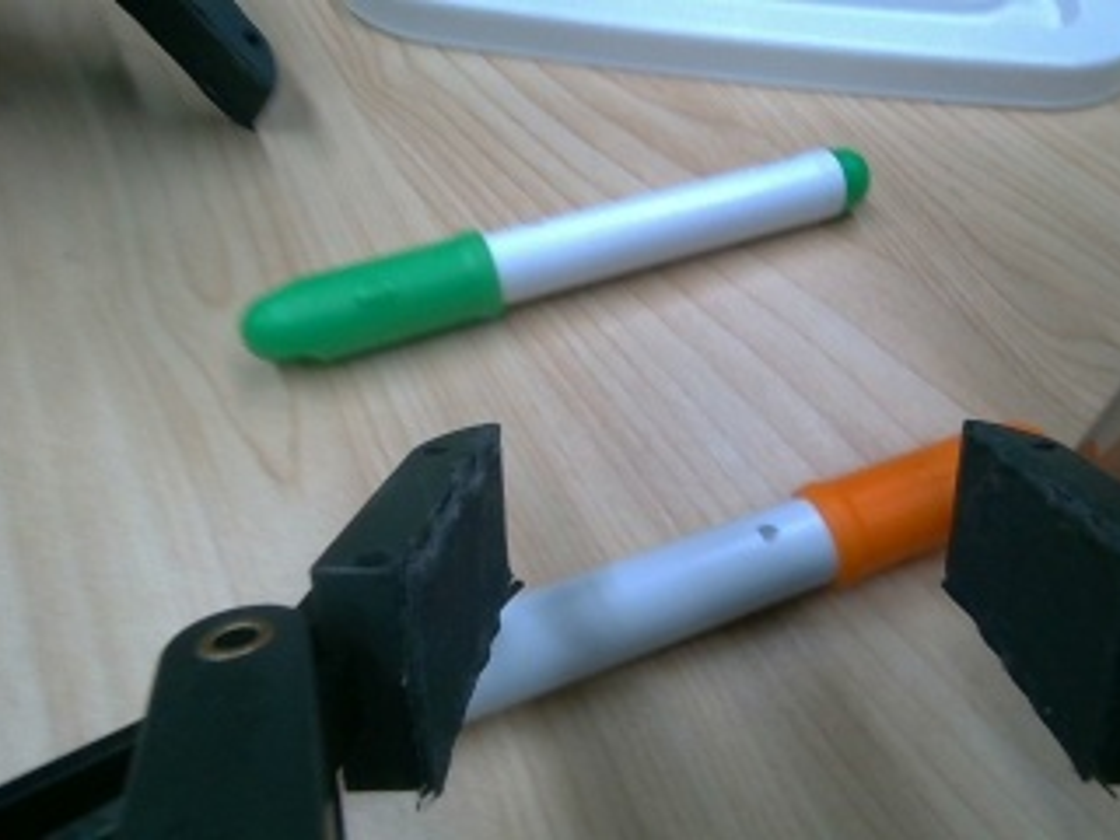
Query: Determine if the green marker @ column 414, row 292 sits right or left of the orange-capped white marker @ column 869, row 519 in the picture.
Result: left
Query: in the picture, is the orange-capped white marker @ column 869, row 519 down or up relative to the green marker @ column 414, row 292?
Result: down
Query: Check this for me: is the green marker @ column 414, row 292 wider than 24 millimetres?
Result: no
